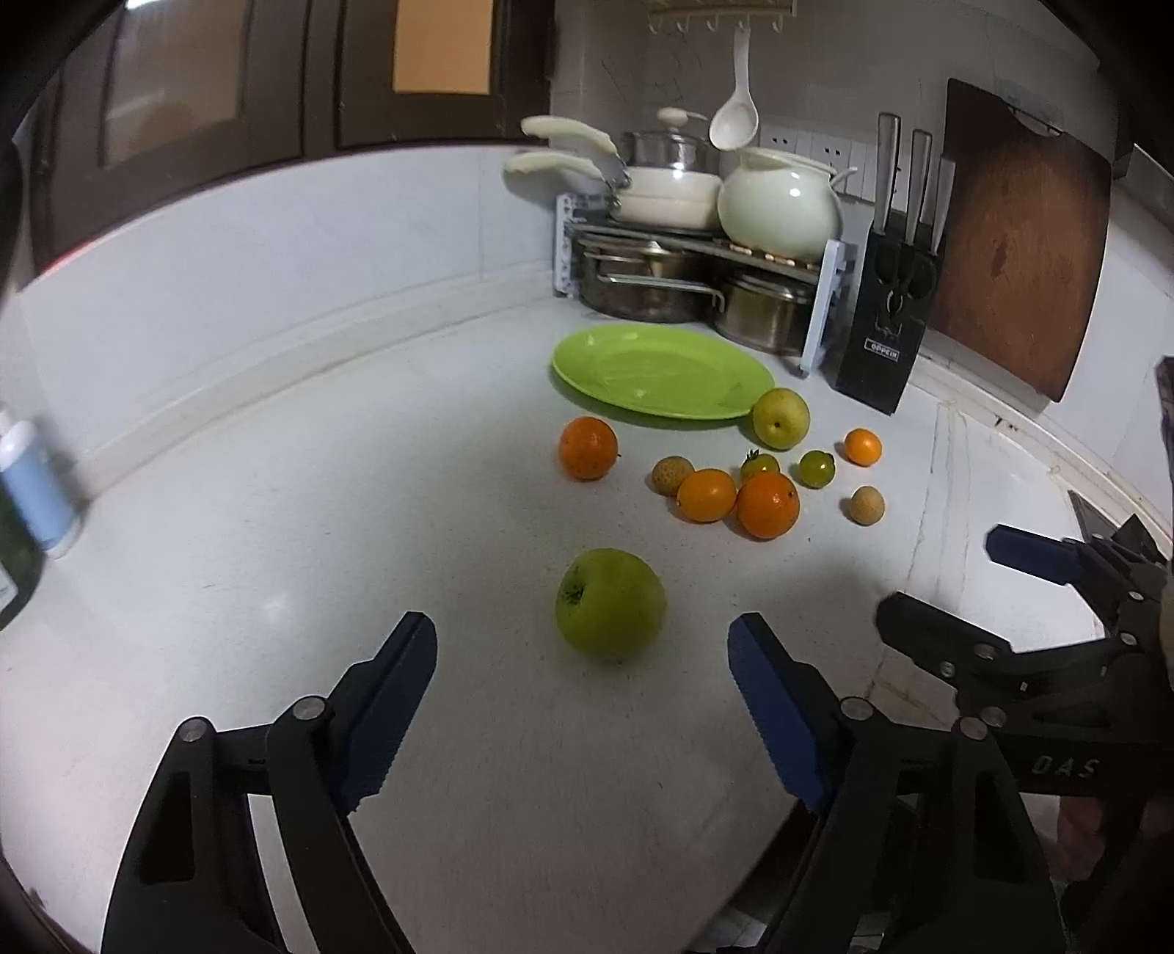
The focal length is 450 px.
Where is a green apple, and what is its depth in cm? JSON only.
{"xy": [609, 607], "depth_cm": 18.2}
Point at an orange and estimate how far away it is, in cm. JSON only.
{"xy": [768, 501], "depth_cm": 25.3}
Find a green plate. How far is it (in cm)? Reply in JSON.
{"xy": [650, 369], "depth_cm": 45.6}
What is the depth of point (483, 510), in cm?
28.5
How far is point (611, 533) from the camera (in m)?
0.273
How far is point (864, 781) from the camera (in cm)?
5.0
